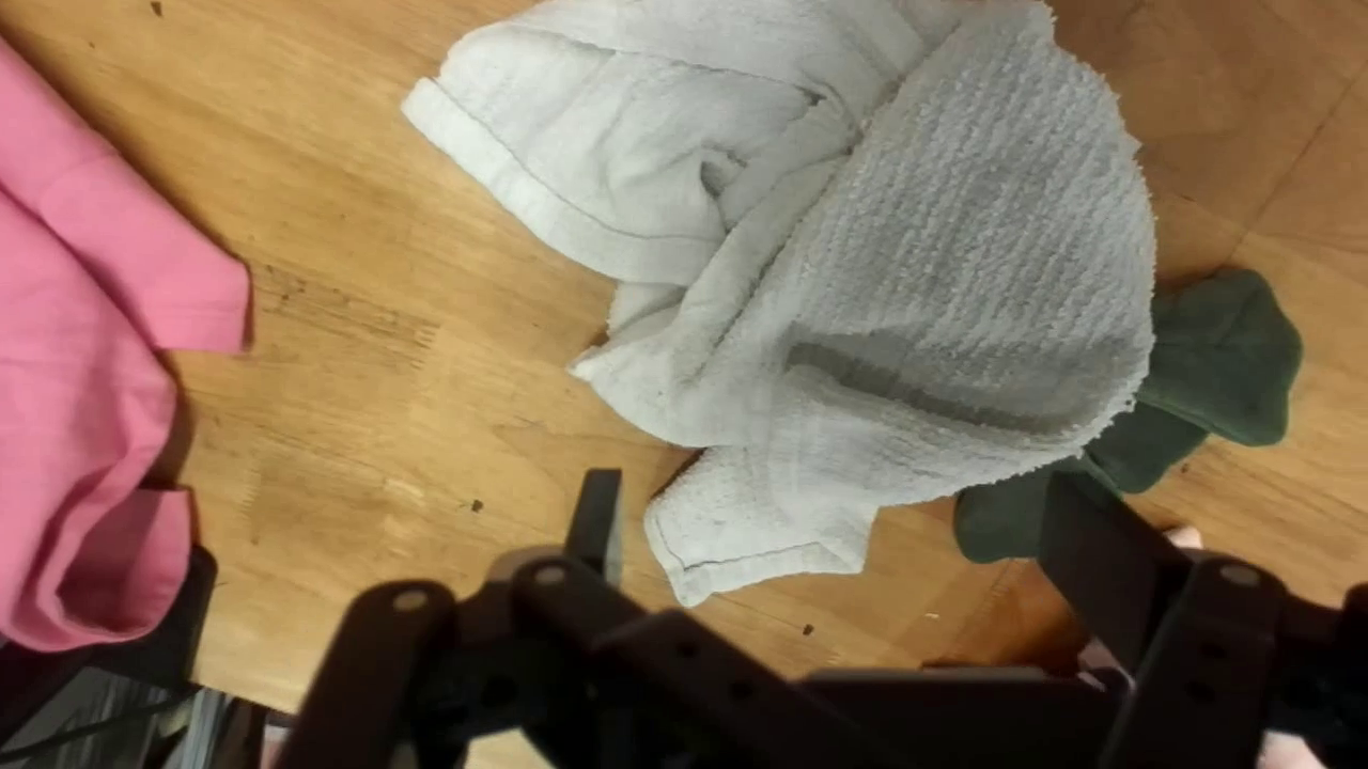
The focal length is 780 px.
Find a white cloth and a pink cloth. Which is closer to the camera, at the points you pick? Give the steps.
White cloth: at (838, 172), depth: about 22.1 cm
Pink cloth: at (121, 289), depth: about 29.4 cm
Depths: 22.1 < 29.4
Answer: white cloth
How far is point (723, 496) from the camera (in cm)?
31.4
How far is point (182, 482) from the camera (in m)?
0.335
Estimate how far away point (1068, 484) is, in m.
0.150
